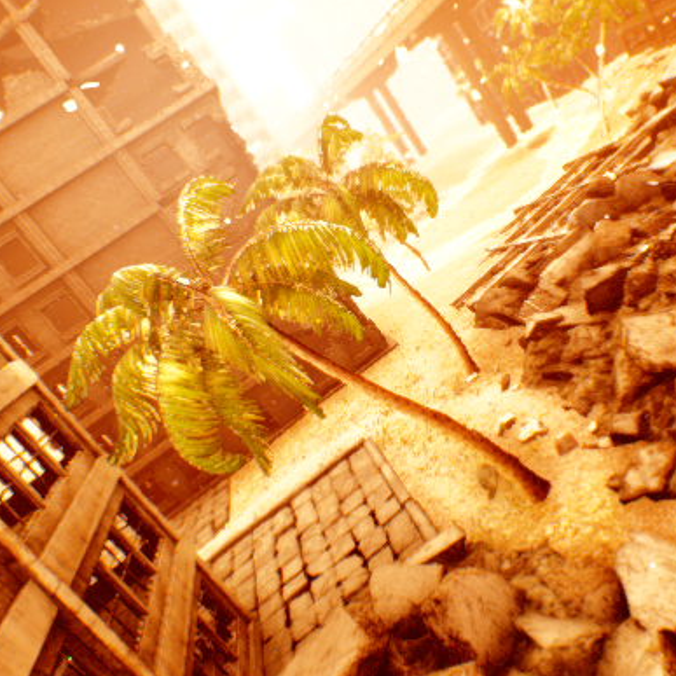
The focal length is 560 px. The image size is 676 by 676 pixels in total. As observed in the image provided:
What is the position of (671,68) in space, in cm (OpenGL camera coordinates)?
(1906, 1535, -2921)

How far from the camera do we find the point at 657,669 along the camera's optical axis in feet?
26.1

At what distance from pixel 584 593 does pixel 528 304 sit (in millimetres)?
12514

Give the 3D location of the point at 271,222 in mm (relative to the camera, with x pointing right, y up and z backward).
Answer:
(-2500, 4570, -21693)

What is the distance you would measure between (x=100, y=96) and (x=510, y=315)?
72.9 ft

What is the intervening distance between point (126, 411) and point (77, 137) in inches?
647

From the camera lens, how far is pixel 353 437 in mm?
22812

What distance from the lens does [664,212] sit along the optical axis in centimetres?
2017

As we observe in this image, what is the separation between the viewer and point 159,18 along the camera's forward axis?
65971 mm

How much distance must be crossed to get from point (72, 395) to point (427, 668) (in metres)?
8.59

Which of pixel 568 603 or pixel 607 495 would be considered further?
pixel 607 495

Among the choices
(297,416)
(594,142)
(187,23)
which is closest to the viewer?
(297,416)

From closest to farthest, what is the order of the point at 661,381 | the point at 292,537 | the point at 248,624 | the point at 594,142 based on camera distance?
1. the point at 661,381
2. the point at 248,624
3. the point at 292,537
4. the point at 594,142

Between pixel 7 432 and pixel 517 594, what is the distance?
10467 mm

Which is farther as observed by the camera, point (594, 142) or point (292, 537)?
point (594, 142)

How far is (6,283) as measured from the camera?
25777 mm

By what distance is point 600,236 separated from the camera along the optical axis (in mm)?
20042

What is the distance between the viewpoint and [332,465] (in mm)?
21148

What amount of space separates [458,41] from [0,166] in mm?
53857

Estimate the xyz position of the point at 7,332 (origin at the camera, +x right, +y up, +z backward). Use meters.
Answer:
(-14.60, 0.39, -26.25)

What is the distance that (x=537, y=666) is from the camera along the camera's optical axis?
366 inches

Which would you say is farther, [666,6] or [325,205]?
[666,6]

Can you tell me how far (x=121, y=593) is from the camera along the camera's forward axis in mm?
11942
